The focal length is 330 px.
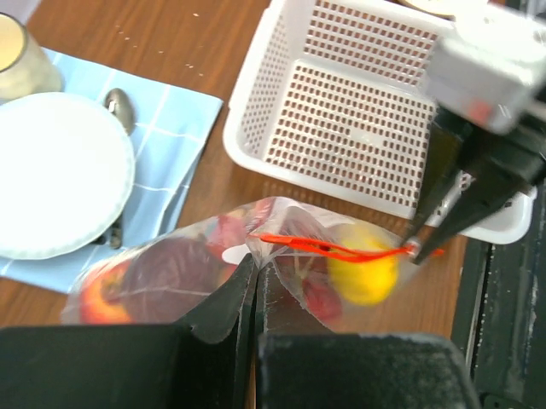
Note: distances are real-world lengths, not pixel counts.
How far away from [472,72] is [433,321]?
385 millimetres

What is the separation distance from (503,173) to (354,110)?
1.108ft

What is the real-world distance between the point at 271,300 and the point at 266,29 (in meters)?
0.380

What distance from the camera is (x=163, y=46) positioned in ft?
1.620

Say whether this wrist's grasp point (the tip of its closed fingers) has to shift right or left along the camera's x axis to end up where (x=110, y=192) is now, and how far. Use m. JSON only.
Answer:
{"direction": "left", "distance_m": 0.194}

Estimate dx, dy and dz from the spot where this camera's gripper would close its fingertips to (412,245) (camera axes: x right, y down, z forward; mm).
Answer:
(108, 4, 100)

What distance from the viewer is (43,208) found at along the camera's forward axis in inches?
15.59

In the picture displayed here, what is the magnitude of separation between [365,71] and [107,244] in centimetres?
43.0

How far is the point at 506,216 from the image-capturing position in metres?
0.373

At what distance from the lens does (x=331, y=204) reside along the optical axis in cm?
45.2

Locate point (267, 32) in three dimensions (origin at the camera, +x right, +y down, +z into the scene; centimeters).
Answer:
(-1.3, -20.6, 39.0)

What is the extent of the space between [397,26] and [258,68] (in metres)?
0.198

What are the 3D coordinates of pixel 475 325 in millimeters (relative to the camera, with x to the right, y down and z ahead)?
(258, 156, 431)

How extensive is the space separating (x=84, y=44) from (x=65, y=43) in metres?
0.026

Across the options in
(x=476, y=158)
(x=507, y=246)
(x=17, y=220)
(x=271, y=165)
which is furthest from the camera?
(x=507, y=246)

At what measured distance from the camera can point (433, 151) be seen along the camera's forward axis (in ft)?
0.645

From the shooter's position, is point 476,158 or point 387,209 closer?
point 476,158

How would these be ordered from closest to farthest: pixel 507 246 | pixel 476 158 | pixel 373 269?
pixel 476 158, pixel 373 269, pixel 507 246

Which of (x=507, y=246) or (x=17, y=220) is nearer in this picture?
(x=17, y=220)

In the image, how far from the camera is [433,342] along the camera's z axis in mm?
33

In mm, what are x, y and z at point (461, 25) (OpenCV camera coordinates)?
(68, -68, 122)

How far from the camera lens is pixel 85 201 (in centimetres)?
39.8

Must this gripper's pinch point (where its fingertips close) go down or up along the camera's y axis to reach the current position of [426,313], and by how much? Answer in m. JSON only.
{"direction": "down", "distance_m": 0.113}

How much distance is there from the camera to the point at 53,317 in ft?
1.280

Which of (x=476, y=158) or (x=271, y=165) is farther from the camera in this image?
(x=271, y=165)

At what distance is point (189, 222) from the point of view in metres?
0.432

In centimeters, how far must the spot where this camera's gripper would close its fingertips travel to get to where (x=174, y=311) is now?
5.3
